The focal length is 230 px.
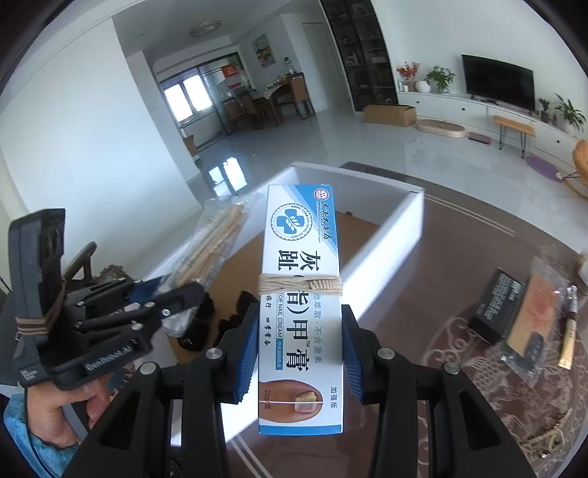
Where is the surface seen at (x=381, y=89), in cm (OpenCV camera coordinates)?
(113.6, -221.1, 232.7)

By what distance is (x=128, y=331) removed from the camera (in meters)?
0.100

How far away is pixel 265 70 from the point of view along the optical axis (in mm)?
3605

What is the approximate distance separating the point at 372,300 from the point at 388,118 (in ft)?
8.842

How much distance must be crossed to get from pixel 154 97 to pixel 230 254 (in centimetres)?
308.4

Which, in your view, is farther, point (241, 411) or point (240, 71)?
point (240, 71)

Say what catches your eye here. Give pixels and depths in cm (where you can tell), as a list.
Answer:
- slim tube (568,331)
- swab packet (213,239): 19.1 cm
- twine coil (548,434)
- white box (379,265): 28.1 cm
- black carton (496,309)
- clear packet (533,320)

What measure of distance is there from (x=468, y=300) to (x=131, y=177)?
2048 mm

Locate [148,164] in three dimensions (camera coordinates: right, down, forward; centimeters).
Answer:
(-120.0, -70.8, 142.7)

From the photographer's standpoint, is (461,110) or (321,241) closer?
(321,241)

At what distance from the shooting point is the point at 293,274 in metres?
0.112

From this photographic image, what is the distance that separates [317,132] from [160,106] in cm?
220.8

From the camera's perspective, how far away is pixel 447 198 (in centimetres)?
41.9

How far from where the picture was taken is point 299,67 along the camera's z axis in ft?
10.161

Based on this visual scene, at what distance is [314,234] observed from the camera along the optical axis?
122mm

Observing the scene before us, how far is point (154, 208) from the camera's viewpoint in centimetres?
161.6

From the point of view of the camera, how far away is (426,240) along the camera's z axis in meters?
0.361

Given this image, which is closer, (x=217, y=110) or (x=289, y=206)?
(x=289, y=206)
